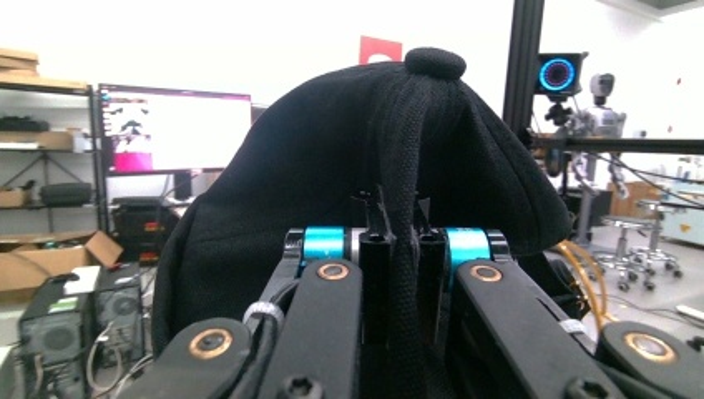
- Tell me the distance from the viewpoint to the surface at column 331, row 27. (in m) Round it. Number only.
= 3.0
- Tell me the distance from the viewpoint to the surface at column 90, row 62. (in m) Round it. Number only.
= 2.4
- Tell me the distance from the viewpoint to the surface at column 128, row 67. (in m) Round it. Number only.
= 2.5
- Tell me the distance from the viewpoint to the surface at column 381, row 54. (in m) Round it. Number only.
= 3.2
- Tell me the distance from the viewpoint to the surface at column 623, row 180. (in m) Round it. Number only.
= 3.8
